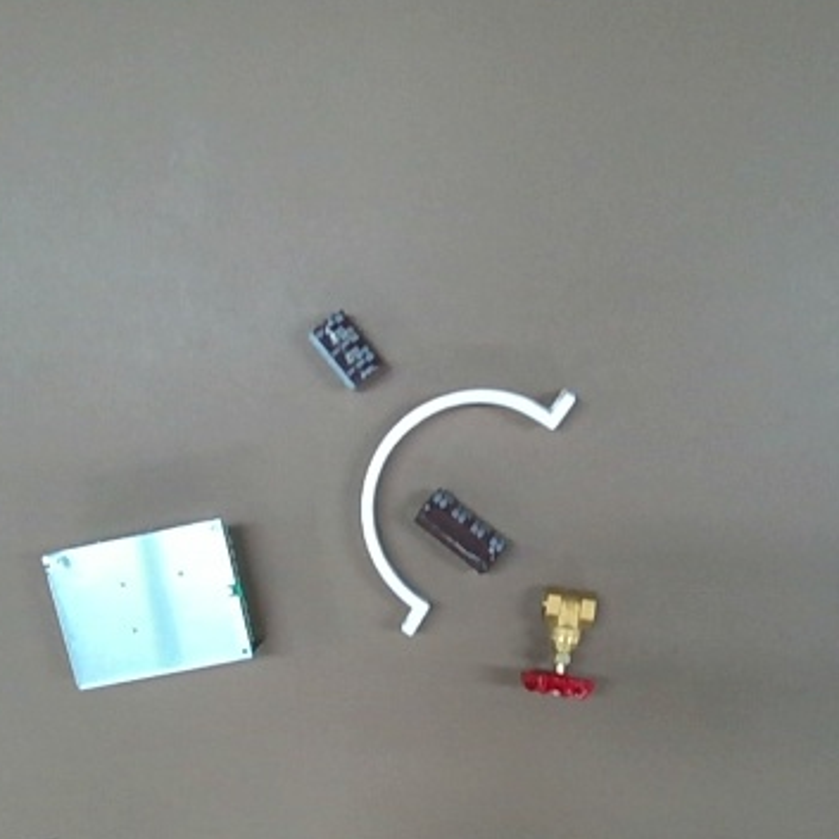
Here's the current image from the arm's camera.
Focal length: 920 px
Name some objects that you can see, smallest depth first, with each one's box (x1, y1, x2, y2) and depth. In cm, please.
- white curved plastic part: [361, 387, 578, 637], 61.6 cm
- brass valve: [542, 589, 597, 675], 63.4 cm
- silver metal box: [43, 518, 254, 689], 63.8 cm

